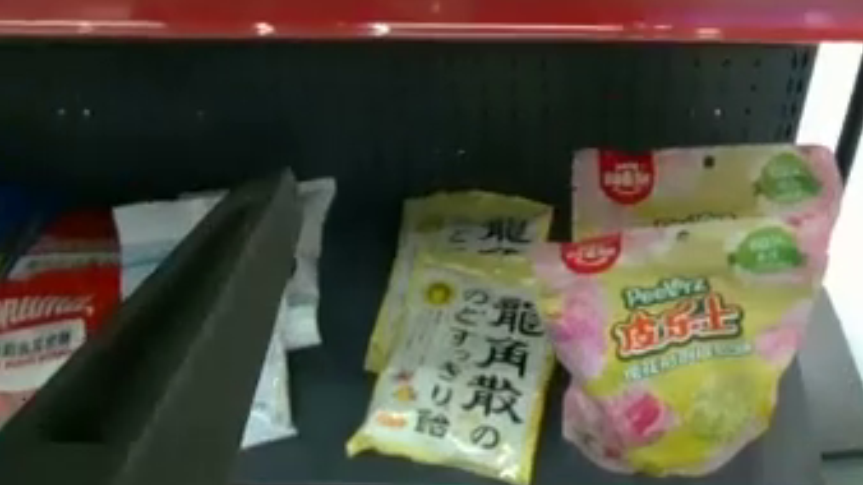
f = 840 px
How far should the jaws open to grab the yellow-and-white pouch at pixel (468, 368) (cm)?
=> About 11.8 centimeters, judging by the image.
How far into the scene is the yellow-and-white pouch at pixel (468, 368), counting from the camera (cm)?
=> The depth is 63.2 centimeters.
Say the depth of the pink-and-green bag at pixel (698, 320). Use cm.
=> About 52.1 centimeters from the camera.
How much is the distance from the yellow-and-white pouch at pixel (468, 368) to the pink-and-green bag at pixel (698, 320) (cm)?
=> It comes to 19.5 centimeters.
